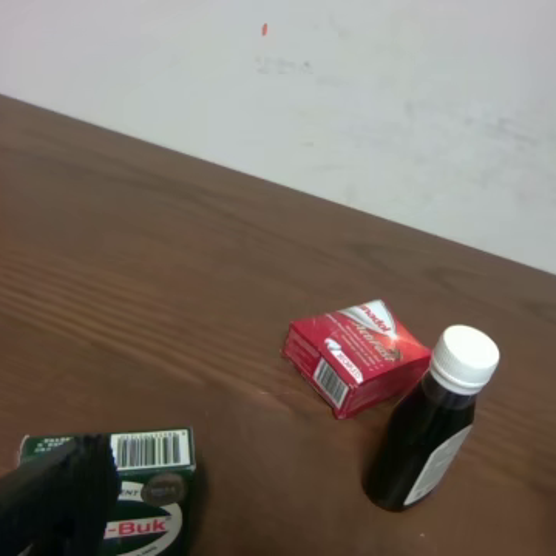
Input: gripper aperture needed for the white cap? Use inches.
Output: 1.2 inches
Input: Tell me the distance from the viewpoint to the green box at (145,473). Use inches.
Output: 7.9 inches
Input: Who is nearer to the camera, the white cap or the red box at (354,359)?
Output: the white cap
